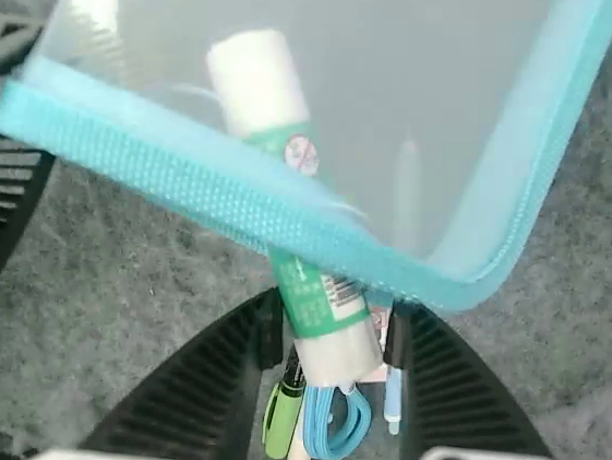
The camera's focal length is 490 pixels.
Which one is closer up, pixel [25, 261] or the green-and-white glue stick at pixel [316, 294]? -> The closer one is the green-and-white glue stick at pixel [316, 294].
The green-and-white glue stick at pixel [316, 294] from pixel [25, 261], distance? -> Roughly 15.8cm in a straight line.
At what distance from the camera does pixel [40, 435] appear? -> 25.9cm from the camera.
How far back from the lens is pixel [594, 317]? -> Its depth is about 22.3cm.
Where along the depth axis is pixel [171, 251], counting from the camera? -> Approximately 21.9cm.
